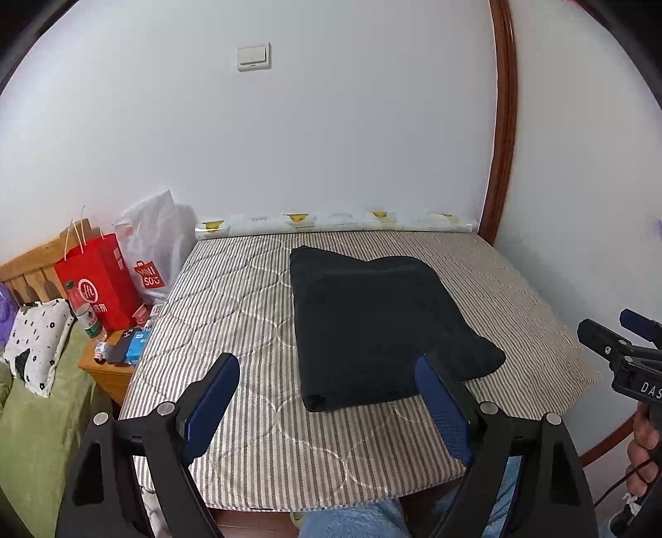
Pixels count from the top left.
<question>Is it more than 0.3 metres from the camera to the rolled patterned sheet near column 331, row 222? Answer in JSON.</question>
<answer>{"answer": true}</answer>
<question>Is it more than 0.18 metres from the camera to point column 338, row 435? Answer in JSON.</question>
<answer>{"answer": true}</answer>
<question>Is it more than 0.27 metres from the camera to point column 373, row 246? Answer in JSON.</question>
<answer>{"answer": true}</answer>
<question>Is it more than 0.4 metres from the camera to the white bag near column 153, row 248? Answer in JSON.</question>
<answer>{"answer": true}</answer>
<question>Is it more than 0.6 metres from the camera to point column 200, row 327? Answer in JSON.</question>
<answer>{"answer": false}</answer>
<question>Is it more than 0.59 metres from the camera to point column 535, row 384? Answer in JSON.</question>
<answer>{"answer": false}</answer>
